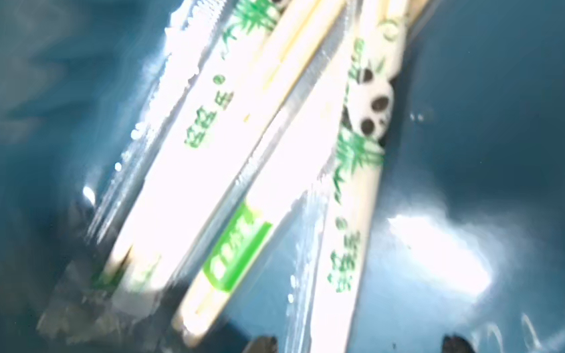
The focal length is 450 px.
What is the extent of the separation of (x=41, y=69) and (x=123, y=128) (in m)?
0.03

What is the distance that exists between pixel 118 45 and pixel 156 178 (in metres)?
0.04

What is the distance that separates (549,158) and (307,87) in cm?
6.0

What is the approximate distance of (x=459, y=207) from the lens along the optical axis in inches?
4.39

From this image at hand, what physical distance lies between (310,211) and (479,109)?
2.01 inches

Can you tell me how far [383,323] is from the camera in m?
0.13

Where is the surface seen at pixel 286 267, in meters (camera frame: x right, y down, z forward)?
(0.002, 0.024, 0.137)

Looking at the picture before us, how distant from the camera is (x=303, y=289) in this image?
136 mm

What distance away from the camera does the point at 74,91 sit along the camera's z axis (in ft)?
0.40

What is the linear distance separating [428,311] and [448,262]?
0.62 inches

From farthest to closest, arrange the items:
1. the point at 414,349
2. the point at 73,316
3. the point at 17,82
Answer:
the point at 73,316, the point at 414,349, the point at 17,82

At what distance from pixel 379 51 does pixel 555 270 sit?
69 mm

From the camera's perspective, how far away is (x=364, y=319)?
0.14m

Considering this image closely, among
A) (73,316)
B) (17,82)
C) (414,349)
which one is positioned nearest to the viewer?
(17,82)

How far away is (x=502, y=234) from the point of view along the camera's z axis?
0.11 m

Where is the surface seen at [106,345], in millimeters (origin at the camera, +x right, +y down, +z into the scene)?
(-50, 45, 155)

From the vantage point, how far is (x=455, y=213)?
11.2cm

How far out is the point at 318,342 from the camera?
0.449 feet

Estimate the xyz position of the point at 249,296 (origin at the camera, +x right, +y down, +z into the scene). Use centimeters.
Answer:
(-0.8, 3.2, 14.5)

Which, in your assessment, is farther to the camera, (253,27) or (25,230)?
(25,230)

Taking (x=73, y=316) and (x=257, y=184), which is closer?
(x=257, y=184)

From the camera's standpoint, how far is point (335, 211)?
11.3cm

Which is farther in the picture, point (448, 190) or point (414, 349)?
point (414, 349)
